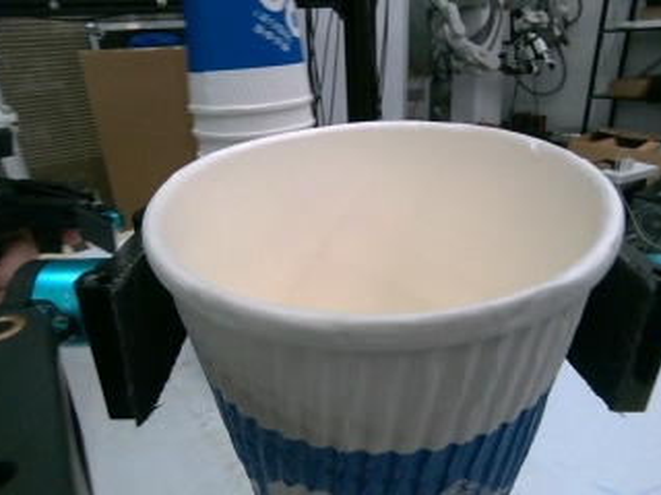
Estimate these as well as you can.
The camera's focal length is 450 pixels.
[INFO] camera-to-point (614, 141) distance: 2.5 m
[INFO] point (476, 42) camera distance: 2.8 m
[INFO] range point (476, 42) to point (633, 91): 1.0 m
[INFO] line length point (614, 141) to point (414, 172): 2.9 m
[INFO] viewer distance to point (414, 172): 0.1 m
